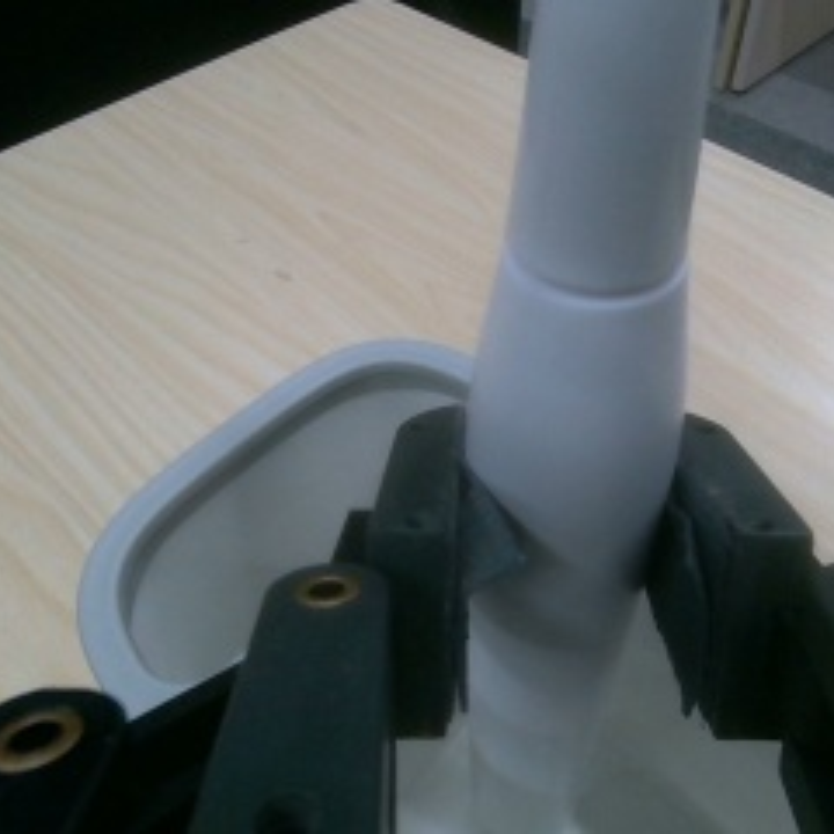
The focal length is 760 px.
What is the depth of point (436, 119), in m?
0.384
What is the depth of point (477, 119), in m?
0.382
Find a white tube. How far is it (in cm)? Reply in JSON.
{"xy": [575, 404], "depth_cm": 8.1}
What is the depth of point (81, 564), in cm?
23.7
